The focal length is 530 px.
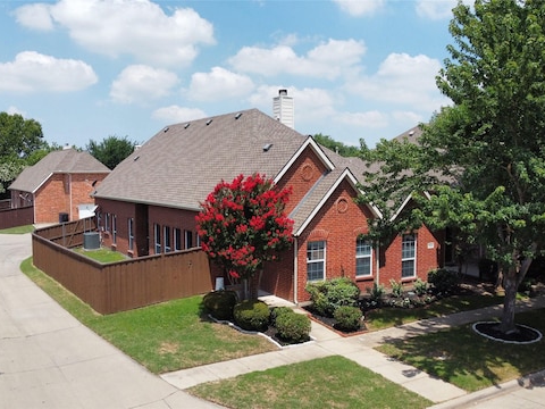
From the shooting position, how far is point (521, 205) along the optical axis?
44.3 ft

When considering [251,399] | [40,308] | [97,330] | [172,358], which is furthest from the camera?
[40,308]

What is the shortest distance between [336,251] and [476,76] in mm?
7788

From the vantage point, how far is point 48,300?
19.5 m

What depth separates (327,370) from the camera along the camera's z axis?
1244 centimetres

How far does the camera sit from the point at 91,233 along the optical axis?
1242 inches

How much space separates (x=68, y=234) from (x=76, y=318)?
15.6m

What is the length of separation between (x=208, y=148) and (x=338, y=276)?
1077 cm

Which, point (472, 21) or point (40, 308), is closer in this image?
point (472, 21)

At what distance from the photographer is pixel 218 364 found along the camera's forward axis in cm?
1290

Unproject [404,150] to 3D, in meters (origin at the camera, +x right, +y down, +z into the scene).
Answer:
(3.87, -1.58, 15.57)

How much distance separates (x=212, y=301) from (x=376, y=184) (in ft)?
20.5

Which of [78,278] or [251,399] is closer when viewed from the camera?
[251,399]

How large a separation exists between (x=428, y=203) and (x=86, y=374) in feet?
29.9

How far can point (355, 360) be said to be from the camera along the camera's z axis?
13.3m

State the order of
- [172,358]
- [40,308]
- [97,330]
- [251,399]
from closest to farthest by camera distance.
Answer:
[251,399], [172,358], [97,330], [40,308]

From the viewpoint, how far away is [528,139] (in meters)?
13.4

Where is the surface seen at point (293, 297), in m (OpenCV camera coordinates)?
(0.71, 3.16, 18.06)

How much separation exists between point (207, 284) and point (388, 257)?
6997mm

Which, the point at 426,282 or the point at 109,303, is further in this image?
the point at 426,282

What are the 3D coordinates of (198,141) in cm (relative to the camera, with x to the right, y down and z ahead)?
(-405, -342, 2862)

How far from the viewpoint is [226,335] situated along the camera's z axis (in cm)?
1501

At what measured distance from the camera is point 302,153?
19.7m
